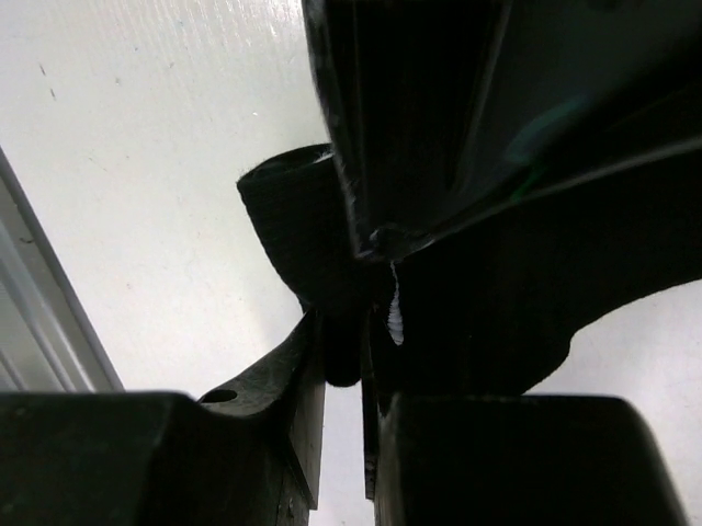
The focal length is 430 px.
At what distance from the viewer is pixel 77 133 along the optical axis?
0.510 feet

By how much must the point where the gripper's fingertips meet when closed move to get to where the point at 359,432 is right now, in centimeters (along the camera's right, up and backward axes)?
(0.5, -5.9, -4.4)

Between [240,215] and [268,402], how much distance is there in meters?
0.101

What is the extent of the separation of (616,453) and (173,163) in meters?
0.157

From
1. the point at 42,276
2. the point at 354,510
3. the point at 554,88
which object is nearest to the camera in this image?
the point at 554,88

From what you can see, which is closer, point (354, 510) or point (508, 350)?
point (508, 350)

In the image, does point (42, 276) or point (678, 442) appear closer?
point (678, 442)

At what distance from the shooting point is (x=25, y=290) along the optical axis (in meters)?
0.191

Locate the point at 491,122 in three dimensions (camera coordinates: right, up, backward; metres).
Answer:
(0.023, 0.024, -0.073)

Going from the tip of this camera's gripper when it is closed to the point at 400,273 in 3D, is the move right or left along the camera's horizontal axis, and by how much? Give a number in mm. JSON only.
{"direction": "right", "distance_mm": 19}

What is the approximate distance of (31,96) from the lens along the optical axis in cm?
15.3

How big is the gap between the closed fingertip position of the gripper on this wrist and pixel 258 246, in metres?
0.042

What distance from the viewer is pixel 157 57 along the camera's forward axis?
0.139 metres

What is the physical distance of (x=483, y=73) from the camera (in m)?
0.066

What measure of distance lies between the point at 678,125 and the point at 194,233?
0.491ft

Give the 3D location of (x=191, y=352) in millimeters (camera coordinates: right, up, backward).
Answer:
(-75, -41, -190)

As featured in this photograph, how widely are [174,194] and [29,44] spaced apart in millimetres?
67

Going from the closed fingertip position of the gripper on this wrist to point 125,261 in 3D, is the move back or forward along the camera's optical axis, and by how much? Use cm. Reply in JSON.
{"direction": "forward", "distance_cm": 2.7}

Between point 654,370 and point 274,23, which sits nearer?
point 274,23

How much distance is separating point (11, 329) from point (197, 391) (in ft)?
0.308

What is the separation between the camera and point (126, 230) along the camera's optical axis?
169 millimetres

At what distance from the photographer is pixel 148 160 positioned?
155mm

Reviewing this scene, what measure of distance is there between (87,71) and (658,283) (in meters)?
0.204

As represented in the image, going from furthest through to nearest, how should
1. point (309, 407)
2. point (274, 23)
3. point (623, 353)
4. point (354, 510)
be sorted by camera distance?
point (354, 510) → point (623, 353) → point (274, 23) → point (309, 407)

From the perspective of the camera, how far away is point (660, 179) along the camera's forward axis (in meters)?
0.131

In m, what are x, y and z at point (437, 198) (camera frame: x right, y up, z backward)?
(0.017, 0.014, -0.095)

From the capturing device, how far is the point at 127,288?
0.596ft
